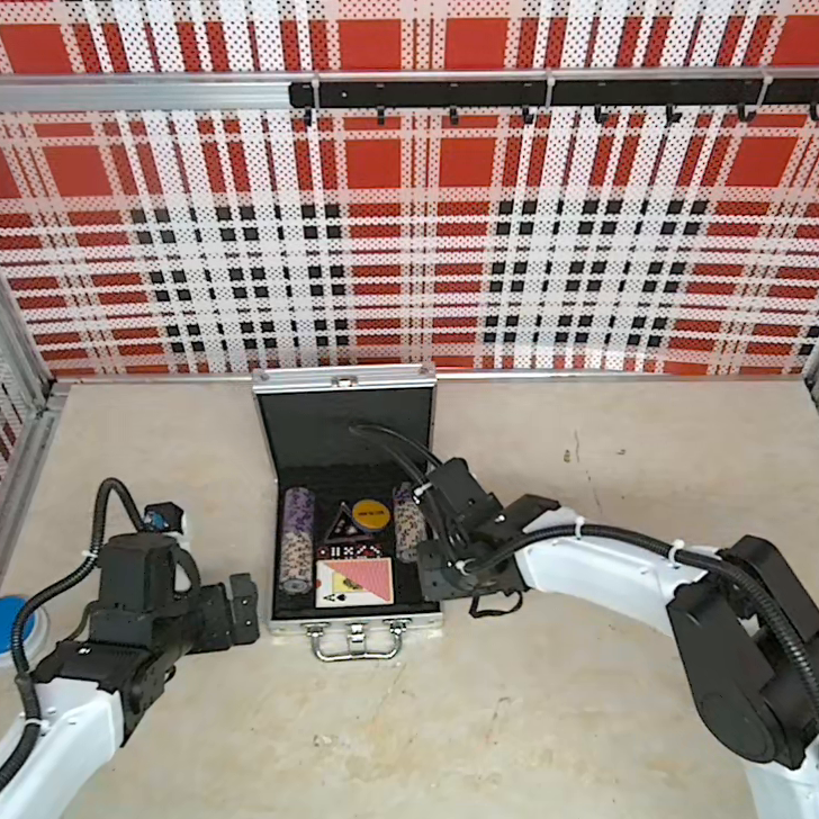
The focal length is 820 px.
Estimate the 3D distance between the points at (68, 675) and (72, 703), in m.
0.03
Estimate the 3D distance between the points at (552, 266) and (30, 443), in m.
0.80
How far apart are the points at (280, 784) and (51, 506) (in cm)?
50.8
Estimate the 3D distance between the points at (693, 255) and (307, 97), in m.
0.56
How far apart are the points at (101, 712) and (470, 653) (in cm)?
49.7
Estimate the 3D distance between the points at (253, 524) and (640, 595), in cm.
59.0
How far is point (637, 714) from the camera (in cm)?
90.9
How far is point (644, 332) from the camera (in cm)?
123.5
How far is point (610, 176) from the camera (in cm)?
102.9
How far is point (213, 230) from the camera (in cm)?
108.3
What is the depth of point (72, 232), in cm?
107.2
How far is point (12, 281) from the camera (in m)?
1.13
